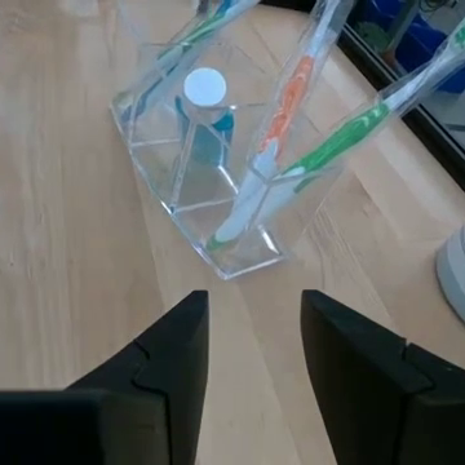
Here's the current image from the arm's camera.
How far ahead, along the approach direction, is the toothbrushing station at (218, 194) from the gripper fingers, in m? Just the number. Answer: 0.188
